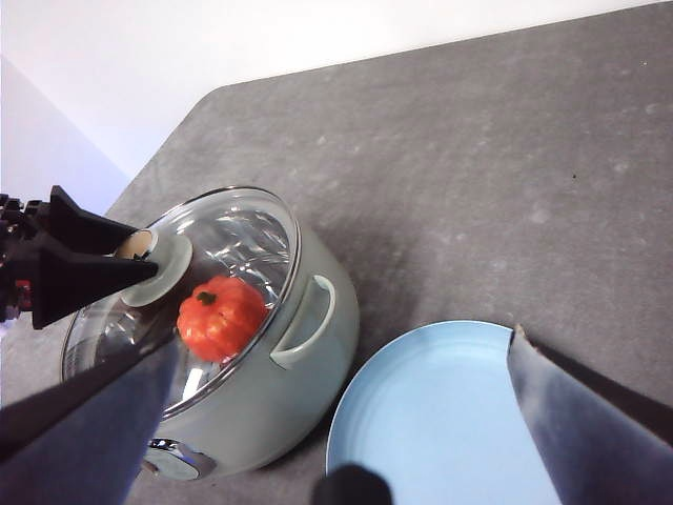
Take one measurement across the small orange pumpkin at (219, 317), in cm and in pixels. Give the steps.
Physical size ≈ 7.8 cm
Edges: (191, 351), (248, 284)
Apparent size = sqrt((248 - 191)^2 + (351 - 284)^2) = 88 px
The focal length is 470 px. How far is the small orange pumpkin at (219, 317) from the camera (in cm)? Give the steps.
Distance = focal length * physical size / apparent size = 470 * 7.8 / 88 = 41.7 cm
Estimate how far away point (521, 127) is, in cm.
54.1
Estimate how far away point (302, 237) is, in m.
0.39
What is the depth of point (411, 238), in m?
0.51
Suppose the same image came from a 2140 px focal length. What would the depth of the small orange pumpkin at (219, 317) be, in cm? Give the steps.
Distance = focal length * physical size / apparent size = 2140 * 7.8 / 88 = 189.7 cm
